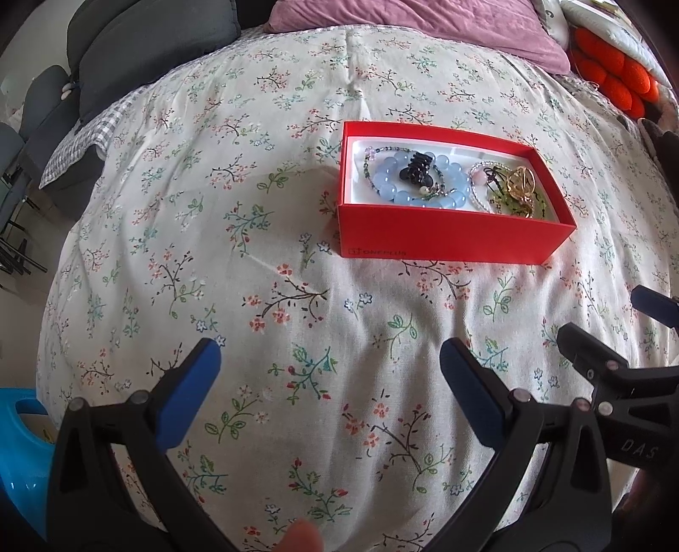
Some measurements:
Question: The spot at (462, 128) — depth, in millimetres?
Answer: Approx. 248 millimetres

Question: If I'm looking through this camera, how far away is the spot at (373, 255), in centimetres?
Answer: Approx. 18.5 centimetres

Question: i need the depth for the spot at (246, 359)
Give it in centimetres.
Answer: Approx. 16.1 centimetres

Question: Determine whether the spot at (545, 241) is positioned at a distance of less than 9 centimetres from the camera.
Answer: Nope

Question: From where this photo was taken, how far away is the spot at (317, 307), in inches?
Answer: Approx. 6.8 inches

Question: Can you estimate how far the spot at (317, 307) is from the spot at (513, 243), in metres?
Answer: Approx. 0.148 metres

